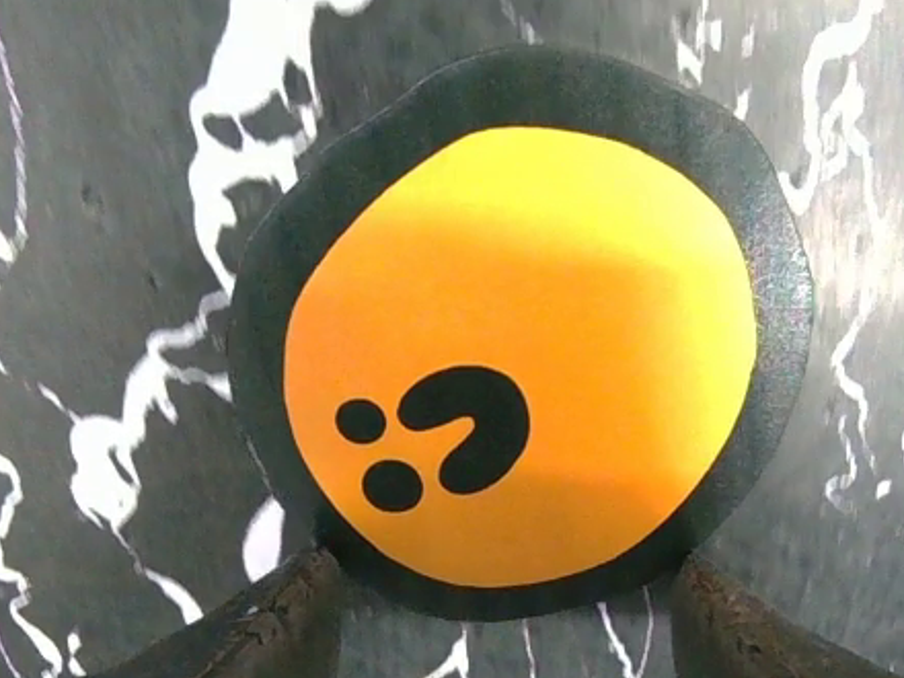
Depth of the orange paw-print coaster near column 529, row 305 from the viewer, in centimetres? I'd estimate 12 cm.
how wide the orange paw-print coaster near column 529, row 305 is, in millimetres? The orange paw-print coaster near column 529, row 305: about 89 mm.
